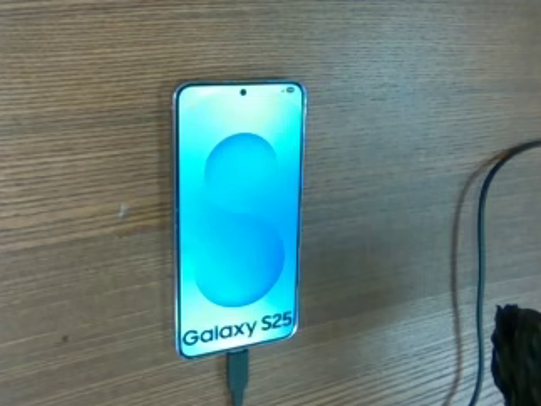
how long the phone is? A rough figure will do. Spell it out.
one hundred forty-three millimetres
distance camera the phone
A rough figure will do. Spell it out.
two hundred seventy-three millimetres
